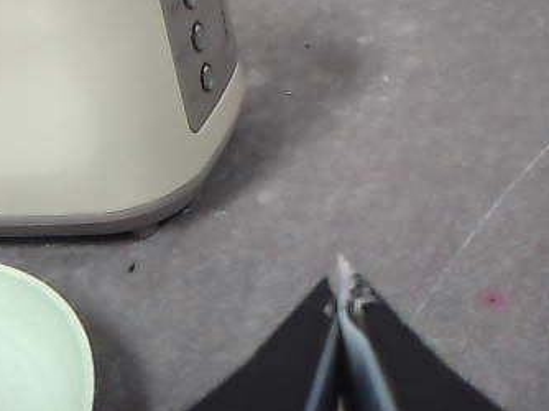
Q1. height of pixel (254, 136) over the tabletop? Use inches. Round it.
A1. 0 inches.

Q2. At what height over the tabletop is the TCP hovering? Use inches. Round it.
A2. 5 inches.

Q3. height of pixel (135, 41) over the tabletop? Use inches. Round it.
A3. 4 inches.

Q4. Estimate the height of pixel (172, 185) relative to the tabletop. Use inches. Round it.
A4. 1 inch.

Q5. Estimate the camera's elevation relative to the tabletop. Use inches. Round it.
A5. 9 inches.

